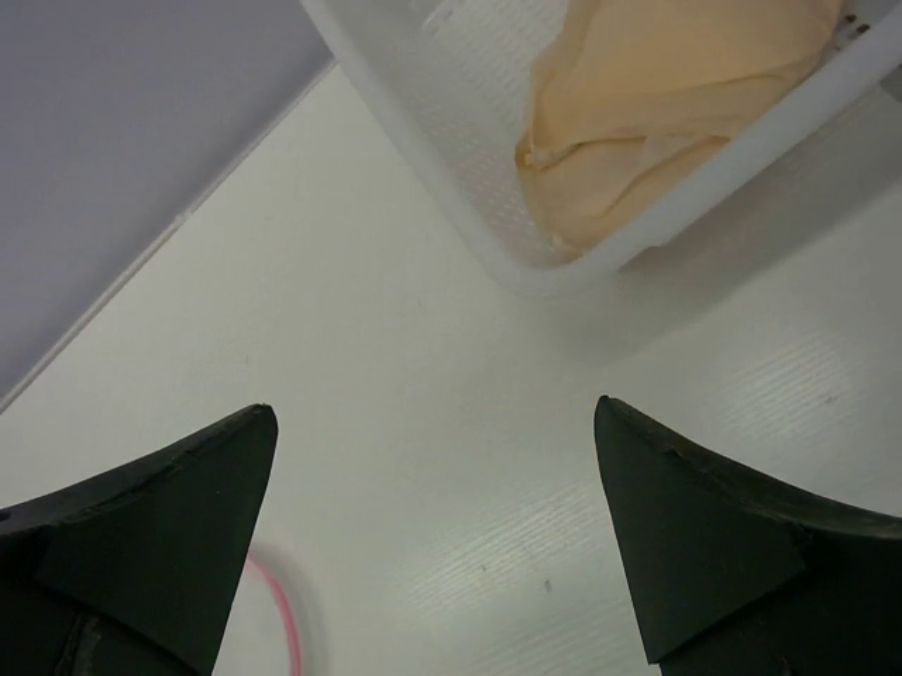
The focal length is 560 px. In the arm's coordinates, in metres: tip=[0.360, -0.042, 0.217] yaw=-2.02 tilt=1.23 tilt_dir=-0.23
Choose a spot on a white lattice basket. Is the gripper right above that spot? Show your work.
White lattice basket: at (465, 211)
Where the gripper would land: (626, 463)
Gap right in the picture ~ -0.036 m
Gap up in the picture ~ 0.112 m
Picture right, in the arm's axes = (cos(yaw), sin(yaw)) = (cos(-2.02), sin(-2.02)) = (-0.434, -0.901)
Picture up, in the arm's axes = (-sin(yaw), cos(yaw)) = (0.901, -0.434)
Move = gap right * picture right + gap up * picture up = -0.036 * (-0.434, -0.901) + 0.112 * (0.901, -0.434) = (0.117, -0.016) m
Goal = tip + move = (0.360, -0.042) + (0.117, -0.016) = (0.477, -0.058) m
Length of the move = sqrt(0.117**2 + (-0.016)**2) = 0.118 m
Lined up (within 0.02 m)? 0.118 >= 0.02, so no
